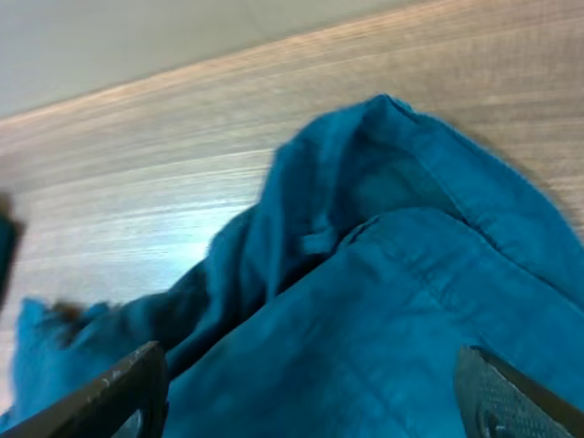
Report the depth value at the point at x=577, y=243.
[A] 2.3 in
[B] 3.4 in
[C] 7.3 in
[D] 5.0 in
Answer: C
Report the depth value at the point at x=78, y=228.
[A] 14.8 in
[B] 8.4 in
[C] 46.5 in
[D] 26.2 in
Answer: A
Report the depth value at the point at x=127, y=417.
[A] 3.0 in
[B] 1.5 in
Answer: A
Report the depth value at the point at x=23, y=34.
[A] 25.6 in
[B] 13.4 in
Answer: B
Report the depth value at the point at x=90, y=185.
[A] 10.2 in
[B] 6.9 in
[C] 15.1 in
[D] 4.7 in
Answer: C
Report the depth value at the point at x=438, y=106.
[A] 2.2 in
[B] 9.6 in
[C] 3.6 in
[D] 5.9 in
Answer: B
